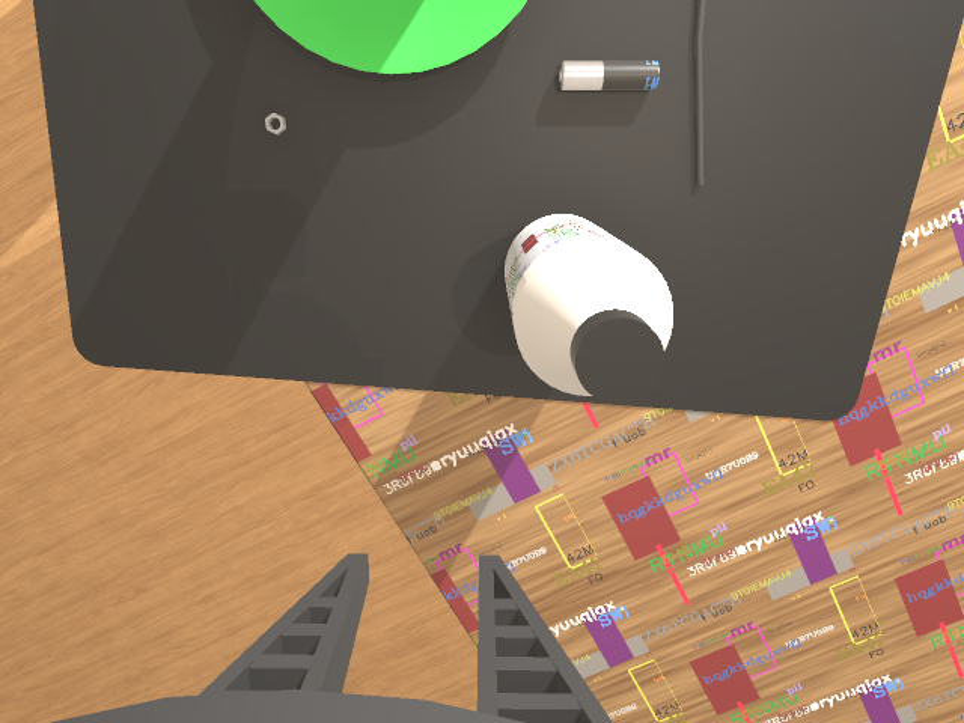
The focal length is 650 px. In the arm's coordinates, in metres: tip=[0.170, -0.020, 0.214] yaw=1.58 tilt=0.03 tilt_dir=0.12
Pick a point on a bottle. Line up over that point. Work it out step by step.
Bottle: at (588, 303)
Going straight down, the gripper lands at: (464, 276)
Error right in the picture ≈ 0.048 m
Error up in the picture ≈ 0.019 m, after correcting for the viewing angle (in raw pixels, the point is below the landing spot)
Picture right, in the arm's axes = (cos(yaw), sin(yaw)) = (cos(1.58), sin(1.58)) = (-0.009, 1.000)
Picture up, in the arm's axes = (-sin(yaw), cos(yaw)) = (-1.000, -0.009)
Move = error right · picture right + error up · picture up = 0.048 · (-0.009, 1.000) + 0.019 · (-1.000, -0.009) = (-0.019, 0.048) m
Goal = tip + move = (0.170, -0.020) + (-0.019, 0.048) = (0.151, 0.028) m
Distance to move = √((-0.019)² + 0.048²) = 0.052 m
Lined up before moving (within 0.02 m)? 0.052 ≥ 0.02, so no
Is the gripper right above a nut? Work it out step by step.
Nut: at (268, 124)
Going straight down, the gripper lands at: (464, 276)
Error right in the picture ≈ -0.107 m
Error up in the picture ≈ 0.084 m
Picture right, in the arm's axes = (cos(yaw), sin(yaw)) = (cos(1.58), sin(1.58)) = (-0.009, 1.000)
Picture up, in the arm's axes = (-sin(yaw), cos(yaw)) = (-1.000, -0.009)
Move = error right · picture right + error up · picture up = -0.107 · (-0.009, 1.000) + 0.084 · (-1.000, -0.009) = (-0.083, -0.108) m
Goal = tip + move = (0.170, -0.020) + (-0.083, -0.108) = (0.087, -0.128) m
Distance to move = √((-0.083)² + (-0.108)²) = 0.136 m
Lined up (within 0.02 m)? 0.136 ≥ 0.02, so no
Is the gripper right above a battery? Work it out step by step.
Battery: at (609, 76)
Going straight down, the gripper lands at: (464, 276)
Error right in the picture ≈ 0.075 m
Error up in the picture ≈ 0.109 m
Picture right, in the arm's axes = (cos(yaw), sin(yaw)) = (cos(1.58), sin(1.58)) = (-0.009, 1.000)
Picture up, in the arm's axes = (-sin(yaw), cos(yaw)) = (-1.000, -0.009)
Move = error right · picture right + error up · picture up = 0.075 · (-0.009, 1.000) + 0.109 · (-1.000, -0.009) = (-0.110, 0.074) m
Goal = tip + move = (0.170, -0.020) + (-0.110, 0.074) = (0.060, 0.054) m
Distance to move = √((-0.110)² + 0.074²) = 0.133 m
Lined up (within 0.02 m)? 0.133 ≥ 0.02, so no
